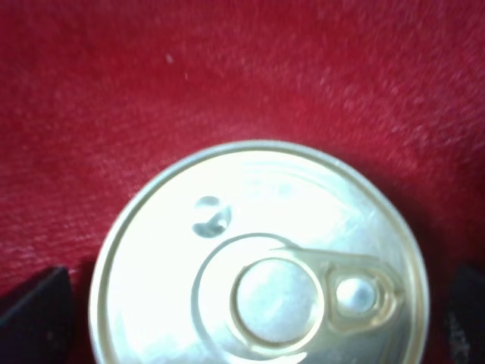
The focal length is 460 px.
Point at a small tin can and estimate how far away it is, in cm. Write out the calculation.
Pixel: (258, 252)
Edges: (100, 252), (419, 252)
Size in pixels = 419 - 100 = 319 px
Actual size ≈ 6.6 cm
Distance = focal length · actual size / size in pixels = 460 · 6.6 / 319 = 9.5 cm
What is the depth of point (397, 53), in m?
0.132
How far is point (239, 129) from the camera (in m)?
0.131
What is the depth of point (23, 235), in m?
0.130
